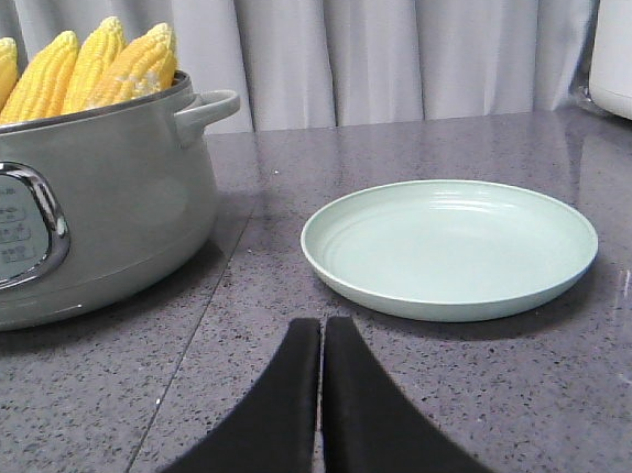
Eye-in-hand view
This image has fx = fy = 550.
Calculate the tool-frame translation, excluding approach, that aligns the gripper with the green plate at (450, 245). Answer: 9.7 centimeters to the right, then 9.1 centimeters down
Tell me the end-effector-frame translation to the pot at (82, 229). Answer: 13.8 centimeters to the left, then 4.8 centimeters down, then 19.8 centimeters forward
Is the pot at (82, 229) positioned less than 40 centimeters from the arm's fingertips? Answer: Yes
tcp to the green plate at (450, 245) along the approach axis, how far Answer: Roughly 26.9 centimeters
